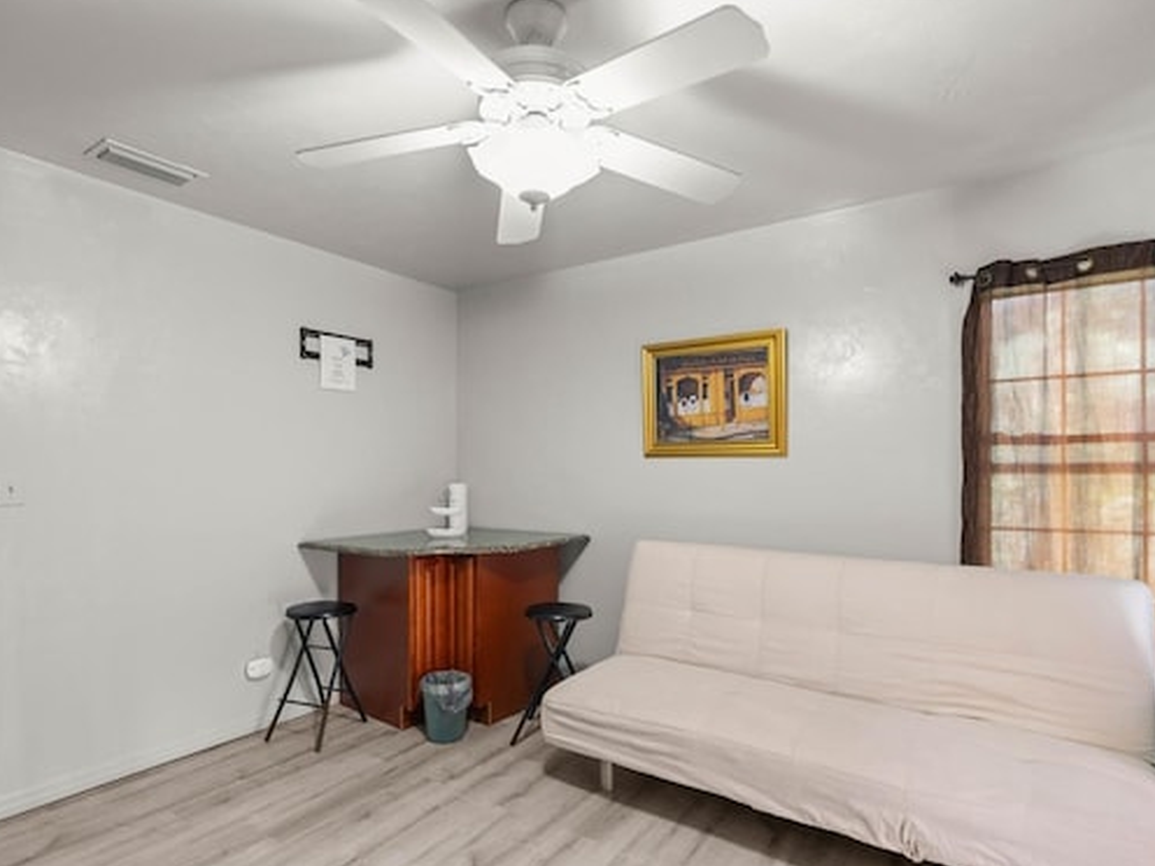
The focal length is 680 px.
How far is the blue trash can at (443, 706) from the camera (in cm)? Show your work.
Opposite edges: (446, 669), (446, 744)
Real size ≈ 33.7 cm
Apparent size = 744 − 669 = 75 px
Distance = focal length × real size / apparent size = 680 × 33.7 / 75 = 305.5 cm
